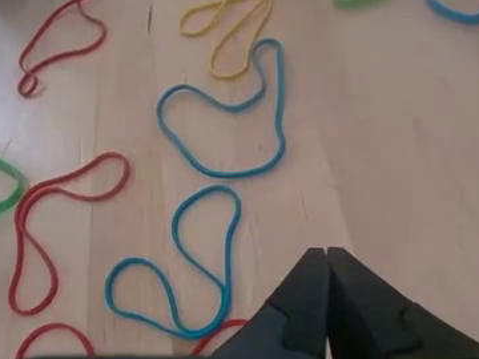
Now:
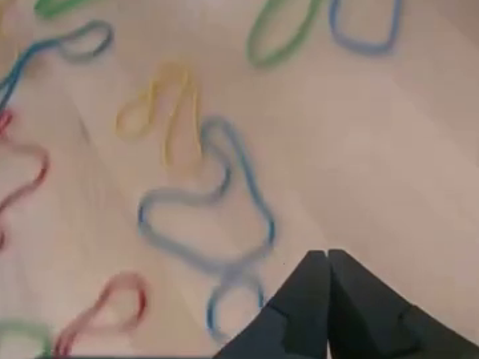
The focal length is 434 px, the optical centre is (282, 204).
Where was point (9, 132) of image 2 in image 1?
[86, 4]
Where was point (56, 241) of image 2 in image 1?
[77, 105]
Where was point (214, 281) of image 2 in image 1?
[201, 186]
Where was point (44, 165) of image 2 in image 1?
[100, 39]
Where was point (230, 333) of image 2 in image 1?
[192, 240]
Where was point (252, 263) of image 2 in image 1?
[245, 181]
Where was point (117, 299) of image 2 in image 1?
[103, 173]
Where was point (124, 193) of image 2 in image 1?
[157, 81]
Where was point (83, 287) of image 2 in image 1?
[79, 152]
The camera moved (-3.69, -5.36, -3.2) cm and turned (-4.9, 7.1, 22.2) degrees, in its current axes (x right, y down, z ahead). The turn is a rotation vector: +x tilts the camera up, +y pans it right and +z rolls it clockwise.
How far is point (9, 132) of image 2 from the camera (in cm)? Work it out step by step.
Match in image 1: (86, 4)
Lens distortion: small
Without the rotation = (86, 4) rotated by (4.9, -7.1, -22.2) degrees = (-69, 52)
Shift in y = 52 - 132 = -80 px
Pixels from centre = 52 - 204 = -152 px
Depth = (focal length * move down - pixels from centre * move ahead) / shift = (434 * (-5.36) - (-152) * (-3.2)) / (-80) = (-2326.24 - 486.4) / (-80) = -2812.64 / (-80) = 35.2 cm
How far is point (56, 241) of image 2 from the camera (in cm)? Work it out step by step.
Match in image 1: (77, 105)
Lens distortion: small
Without the rotation = (77, 105) rotated by (4.9, -7.1, -22.2) degrees = (-29, 162)
Shift in x = -29 - 56 = -85 px
Pixels from centre = -29 - 282 = -311 px
Depth = (focal length * move right - pixels from centre * move ahead) / shift = (434 * (-3.69) - (-311) * (-3.2)) / (-85) = (-1601.46 - 995.2) / (-85) = -2596.66 / (-85) = 30.5 cm
